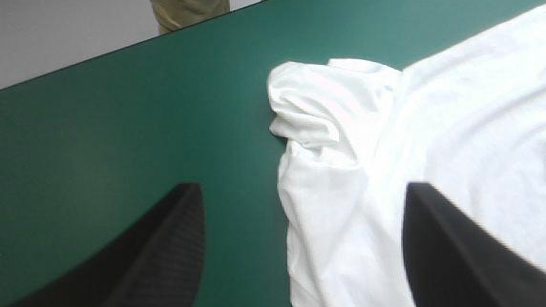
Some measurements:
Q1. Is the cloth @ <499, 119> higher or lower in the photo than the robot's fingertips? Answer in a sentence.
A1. The cloth @ <499, 119> is higher in the photo.

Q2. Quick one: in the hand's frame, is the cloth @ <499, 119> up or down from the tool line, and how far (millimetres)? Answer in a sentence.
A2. You'd move 111 millimeters down.

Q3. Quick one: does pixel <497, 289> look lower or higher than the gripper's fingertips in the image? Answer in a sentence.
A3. Pixel <497, 289> is lower in the image.

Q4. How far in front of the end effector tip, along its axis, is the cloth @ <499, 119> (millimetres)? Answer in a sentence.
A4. I'd say 307 millimeters.

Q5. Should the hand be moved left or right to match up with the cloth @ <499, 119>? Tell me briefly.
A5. right

